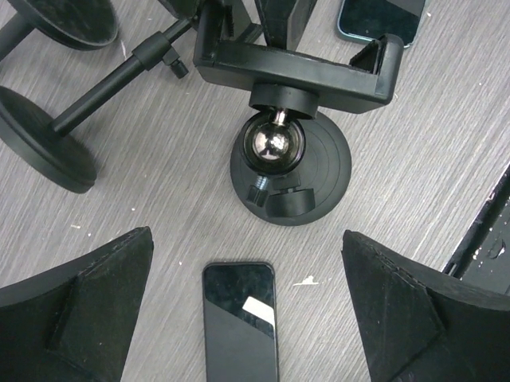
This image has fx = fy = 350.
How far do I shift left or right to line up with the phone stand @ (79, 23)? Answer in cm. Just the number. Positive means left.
14.7
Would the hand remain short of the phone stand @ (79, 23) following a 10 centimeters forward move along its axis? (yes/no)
yes
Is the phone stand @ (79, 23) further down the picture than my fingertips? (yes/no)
no
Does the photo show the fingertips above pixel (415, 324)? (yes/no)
yes
